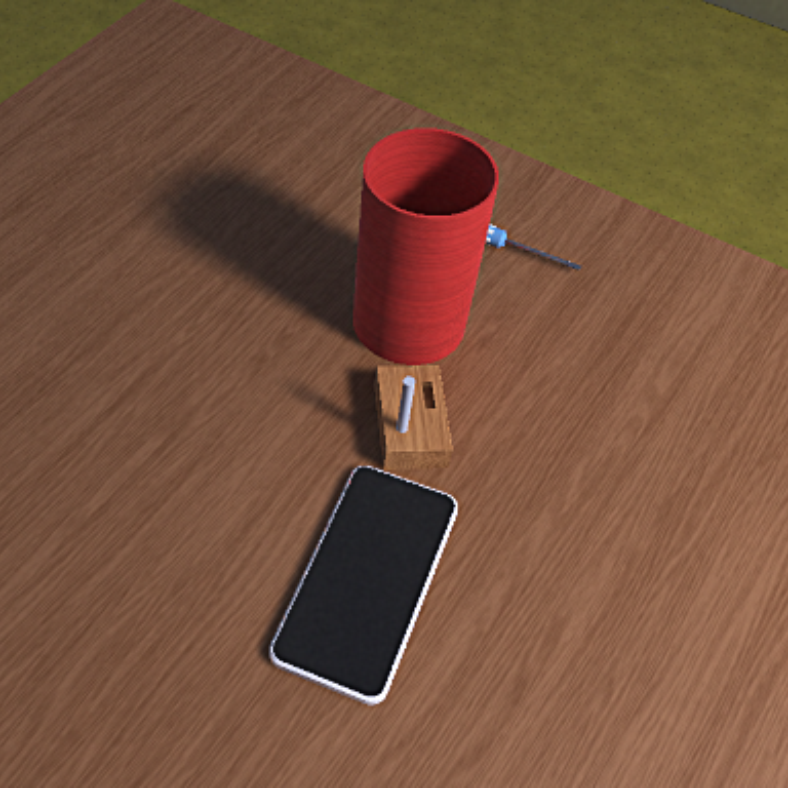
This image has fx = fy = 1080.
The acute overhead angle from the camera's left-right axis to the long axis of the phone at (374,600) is 70 deg.
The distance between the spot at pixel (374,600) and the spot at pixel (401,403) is 13 centimeters.
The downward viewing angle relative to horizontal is 52 deg.
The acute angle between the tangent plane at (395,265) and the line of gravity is 1 deg.
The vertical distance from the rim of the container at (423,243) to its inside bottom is 14 centimeters.
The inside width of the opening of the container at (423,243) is 8 centimeters.
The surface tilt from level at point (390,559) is 0 deg.
